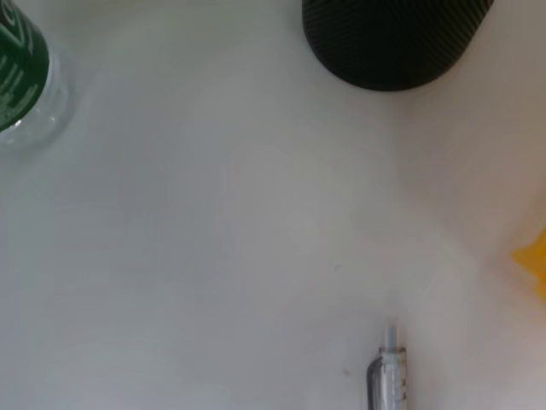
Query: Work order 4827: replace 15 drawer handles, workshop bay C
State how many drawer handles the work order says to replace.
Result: The work order says to replace 15 drawer handles.
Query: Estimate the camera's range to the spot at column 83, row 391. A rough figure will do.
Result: Estimated at 21 centimeters.
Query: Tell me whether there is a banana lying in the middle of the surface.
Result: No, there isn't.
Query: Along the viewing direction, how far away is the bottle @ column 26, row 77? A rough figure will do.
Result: Estimated at 20 centimeters.
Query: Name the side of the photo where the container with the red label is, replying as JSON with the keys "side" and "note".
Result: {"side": "left", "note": "The label is green, not red; the container is in the top left corner."}
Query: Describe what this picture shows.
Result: A pale, mostly empty surface is seen from above, with a clear container with a green label, a ridged black object, a yellow item and the end of a clear pen-like object around its edges.
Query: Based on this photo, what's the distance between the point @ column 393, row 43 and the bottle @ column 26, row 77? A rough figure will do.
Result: Roughly 14 centimeters.
